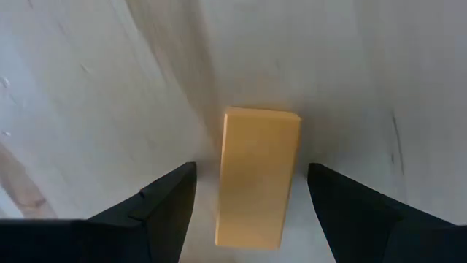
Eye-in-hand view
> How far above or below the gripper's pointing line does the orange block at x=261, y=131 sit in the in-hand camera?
Up 1.0 inches.
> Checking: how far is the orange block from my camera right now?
Approximately 3.4 inches.
